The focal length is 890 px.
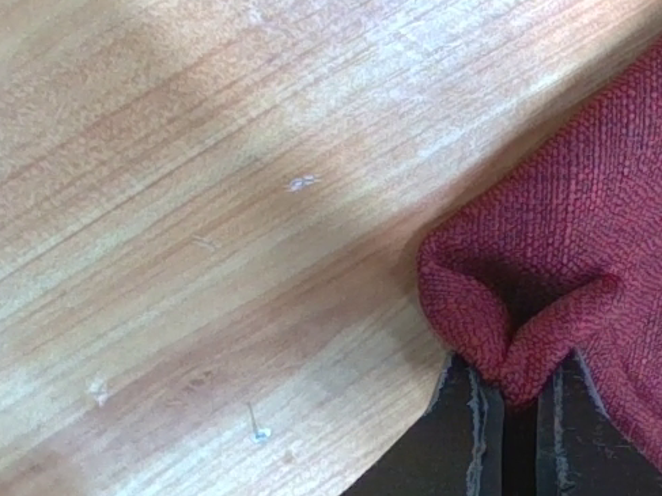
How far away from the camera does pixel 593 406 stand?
0.10 metres

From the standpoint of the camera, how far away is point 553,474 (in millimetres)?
85

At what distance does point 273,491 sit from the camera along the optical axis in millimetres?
155

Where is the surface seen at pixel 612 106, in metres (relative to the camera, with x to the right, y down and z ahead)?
(0.043, -0.022, 0.131)

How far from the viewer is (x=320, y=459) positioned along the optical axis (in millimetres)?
155

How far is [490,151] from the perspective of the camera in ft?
0.44

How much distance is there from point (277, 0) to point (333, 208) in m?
0.03

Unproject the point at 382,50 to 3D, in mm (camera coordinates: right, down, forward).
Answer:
(7, -27, 121)

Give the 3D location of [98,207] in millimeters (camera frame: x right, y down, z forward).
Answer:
(-29, -5, 122)

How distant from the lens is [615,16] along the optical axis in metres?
0.13

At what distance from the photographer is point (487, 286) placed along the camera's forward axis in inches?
5.52

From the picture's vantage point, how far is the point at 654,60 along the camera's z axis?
13.1 cm

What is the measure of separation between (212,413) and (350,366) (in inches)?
0.87

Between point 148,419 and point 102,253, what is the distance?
2.9 cm

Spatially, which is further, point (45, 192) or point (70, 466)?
point (70, 466)

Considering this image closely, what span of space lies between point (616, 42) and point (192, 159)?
6.5 cm

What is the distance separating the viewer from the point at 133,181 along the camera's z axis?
0.12 m

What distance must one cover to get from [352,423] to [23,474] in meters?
0.05

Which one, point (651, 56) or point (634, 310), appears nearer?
point (651, 56)

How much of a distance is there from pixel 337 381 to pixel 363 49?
0.06 meters

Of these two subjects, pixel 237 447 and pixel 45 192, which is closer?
pixel 45 192
